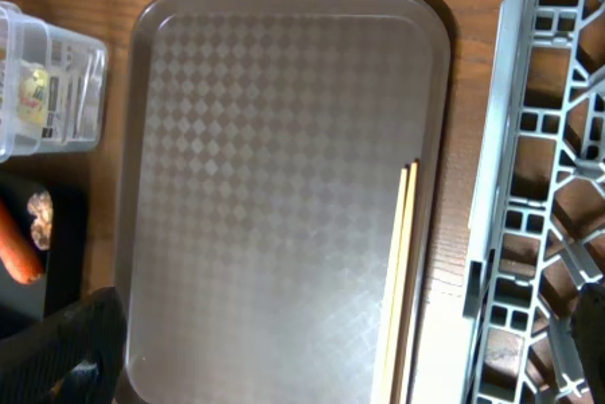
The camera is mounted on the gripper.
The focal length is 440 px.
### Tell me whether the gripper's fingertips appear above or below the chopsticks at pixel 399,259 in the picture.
In the picture, the gripper's fingertips are below the chopsticks at pixel 399,259.

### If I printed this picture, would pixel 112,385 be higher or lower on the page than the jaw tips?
Pixel 112,385 is lower in the picture.

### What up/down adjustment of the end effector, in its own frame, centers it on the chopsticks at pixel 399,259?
The up/down move of the end effector in its own frame that lines it up with the chopsticks at pixel 399,259 is 134 millimeters down.

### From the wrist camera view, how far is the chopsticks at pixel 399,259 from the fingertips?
Straight-line range from the fingertips to the chopsticks at pixel 399,259: 246 millimeters.

